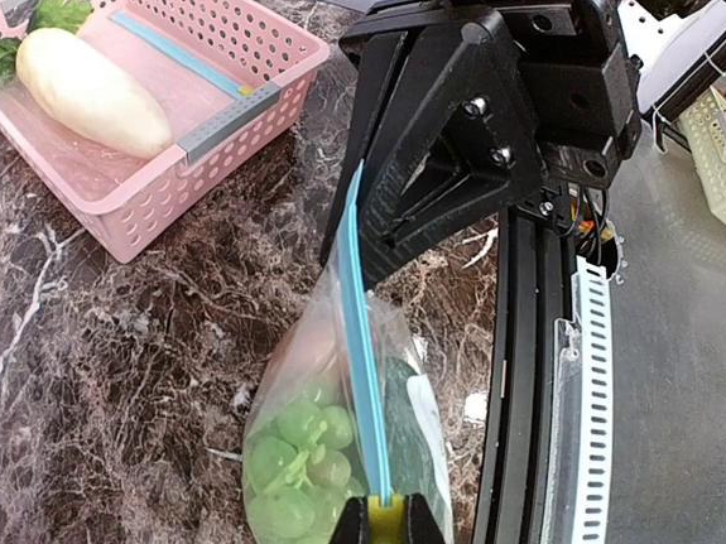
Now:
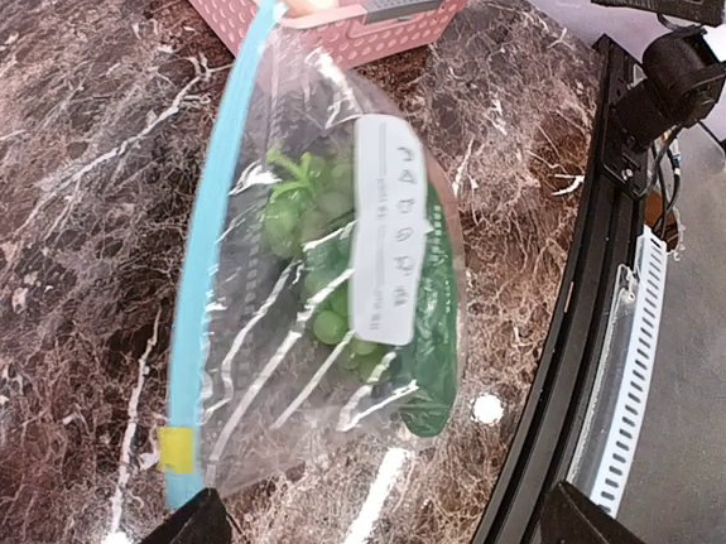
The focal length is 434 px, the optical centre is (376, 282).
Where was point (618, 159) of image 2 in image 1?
[534, 194]
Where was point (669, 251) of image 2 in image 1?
[610, 276]
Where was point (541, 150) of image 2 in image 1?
hidden
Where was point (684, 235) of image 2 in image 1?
[624, 248]
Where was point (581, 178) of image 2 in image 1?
[494, 232]
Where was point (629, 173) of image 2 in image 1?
[549, 206]
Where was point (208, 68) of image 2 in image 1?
[58, 243]
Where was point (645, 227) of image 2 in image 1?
[579, 260]
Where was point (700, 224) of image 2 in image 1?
[637, 224]
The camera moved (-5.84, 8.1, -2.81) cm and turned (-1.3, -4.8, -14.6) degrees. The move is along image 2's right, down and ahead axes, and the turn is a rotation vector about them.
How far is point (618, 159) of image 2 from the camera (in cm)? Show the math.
Match in image 1: (534, 194)
Lens distortion: too large to triangulate
Depth ≈ 39.7 cm
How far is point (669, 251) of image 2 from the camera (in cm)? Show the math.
Match in image 1: (610, 276)
Lens distortion: too large to triangulate
Depth ≈ 39.1 cm
